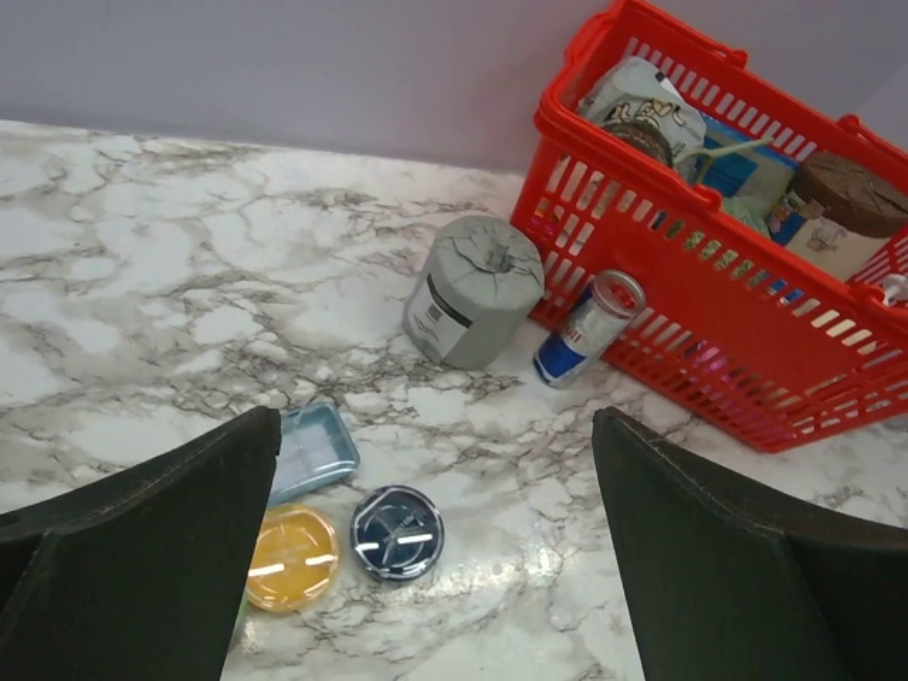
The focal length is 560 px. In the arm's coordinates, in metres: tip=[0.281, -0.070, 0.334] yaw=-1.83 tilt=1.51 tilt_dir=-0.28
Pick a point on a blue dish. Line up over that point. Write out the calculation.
Blue dish: pixel (319, 454)
Going straight down, the gripper lands at: (306, 625)
Offset right in the picture ~ -0.010 m, ignoring height (the point only appears right of the landing spot because of the viewpoint)
Offset up in the picture ~ 0.126 m
Picture right, in the arm's axes = (cos(yaw), sin(yaw)) = (cos(-1.83), sin(-1.83)) = (-0.256, -0.967)
Picture up, in the arm's axes = (-sin(yaw), cos(yaw)) = (0.967, -0.256)
Move = offset right * picture right + offset up * picture up = -0.010 * (-0.256, -0.967) + 0.126 * (0.967, -0.256) = (0.124, -0.023) m
New position = tip + move = (0.281, -0.070) + (0.124, -0.023) = (0.405, -0.093) m
Length of the move = sqrt(0.124**2 + (-0.023)**2) = 0.126 m
Lined up before moving (within 0.02 m)? 0.126 >= 0.02, so no
